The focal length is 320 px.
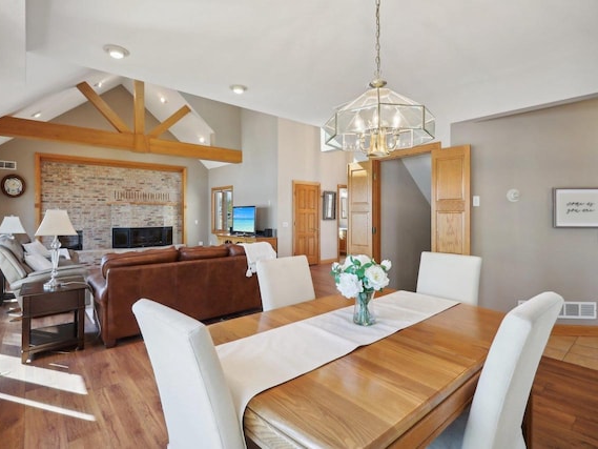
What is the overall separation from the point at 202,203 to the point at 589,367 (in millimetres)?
9046

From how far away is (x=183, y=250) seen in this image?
3452 mm

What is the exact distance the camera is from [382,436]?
82 cm

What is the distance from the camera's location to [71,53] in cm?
231

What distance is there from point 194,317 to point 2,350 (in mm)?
1674

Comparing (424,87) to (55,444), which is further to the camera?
(424,87)

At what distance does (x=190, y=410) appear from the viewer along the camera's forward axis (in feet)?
3.24

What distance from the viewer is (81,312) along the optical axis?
2.92 metres

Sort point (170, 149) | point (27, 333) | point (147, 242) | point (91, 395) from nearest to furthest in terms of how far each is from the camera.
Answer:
1. point (91, 395)
2. point (27, 333)
3. point (170, 149)
4. point (147, 242)

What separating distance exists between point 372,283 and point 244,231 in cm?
655

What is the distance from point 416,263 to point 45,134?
22.1 feet

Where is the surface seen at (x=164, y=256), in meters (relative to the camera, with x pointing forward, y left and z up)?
(3.27, 1.37, -0.32)

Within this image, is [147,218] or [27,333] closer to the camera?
[27,333]

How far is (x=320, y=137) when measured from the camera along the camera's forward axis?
26.3ft

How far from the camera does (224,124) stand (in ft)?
26.9

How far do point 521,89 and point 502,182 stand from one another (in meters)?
0.99

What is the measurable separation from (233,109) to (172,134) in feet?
8.56

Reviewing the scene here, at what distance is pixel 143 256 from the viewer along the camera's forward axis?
10.3ft

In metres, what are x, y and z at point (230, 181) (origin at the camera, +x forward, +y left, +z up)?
(8.87, 1.89, 1.19)

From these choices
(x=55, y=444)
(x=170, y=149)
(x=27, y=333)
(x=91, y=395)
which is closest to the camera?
(x=55, y=444)

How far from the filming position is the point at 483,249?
12.0 feet

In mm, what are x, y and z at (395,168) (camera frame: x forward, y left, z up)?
(4802, -1430, 827)

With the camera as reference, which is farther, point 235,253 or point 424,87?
point 235,253
